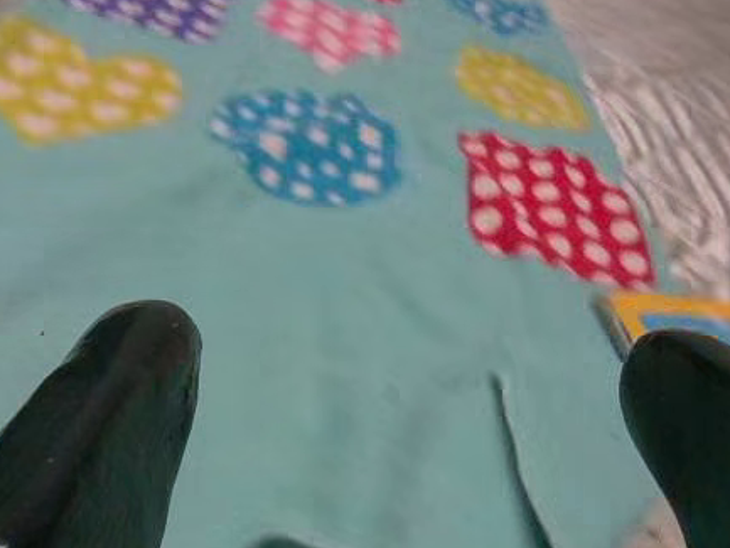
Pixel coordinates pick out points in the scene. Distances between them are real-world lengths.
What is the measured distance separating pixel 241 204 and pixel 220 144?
58 mm

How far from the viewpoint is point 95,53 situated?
470 millimetres

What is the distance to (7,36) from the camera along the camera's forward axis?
1.482 ft

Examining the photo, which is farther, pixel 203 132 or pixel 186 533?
pixel 203 132

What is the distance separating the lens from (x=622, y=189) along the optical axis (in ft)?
1.75

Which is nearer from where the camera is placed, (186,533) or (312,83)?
(186,533)

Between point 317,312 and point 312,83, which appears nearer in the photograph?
point 317,312

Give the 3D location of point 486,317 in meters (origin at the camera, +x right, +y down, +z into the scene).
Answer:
(0.068, 0.025, 0.378)

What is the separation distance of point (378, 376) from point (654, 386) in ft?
0.78

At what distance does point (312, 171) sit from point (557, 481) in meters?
0.24

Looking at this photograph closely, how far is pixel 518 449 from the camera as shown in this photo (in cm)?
31.3

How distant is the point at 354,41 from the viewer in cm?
59.7

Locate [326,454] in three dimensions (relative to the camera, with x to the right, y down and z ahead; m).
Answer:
(-0.016, 0.076, 0.284)

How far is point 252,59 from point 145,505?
0.48 m

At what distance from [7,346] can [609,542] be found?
273mm

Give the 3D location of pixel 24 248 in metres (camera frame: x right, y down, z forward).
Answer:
(-0.162, -0.012, 0.325)

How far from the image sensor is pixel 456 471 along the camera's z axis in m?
0.30

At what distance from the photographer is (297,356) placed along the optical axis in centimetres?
32.3

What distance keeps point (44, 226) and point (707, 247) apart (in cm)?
46.0

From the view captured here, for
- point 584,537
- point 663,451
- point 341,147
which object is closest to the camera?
point 663,451

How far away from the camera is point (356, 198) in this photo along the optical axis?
429 mm

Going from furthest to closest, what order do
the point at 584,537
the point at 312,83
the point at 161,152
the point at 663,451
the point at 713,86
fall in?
the point at 713,86 → the point at 312,83 → the point at 161,152 → the point at 584,537 → the point at 663,451

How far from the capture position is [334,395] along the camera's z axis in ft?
1.02
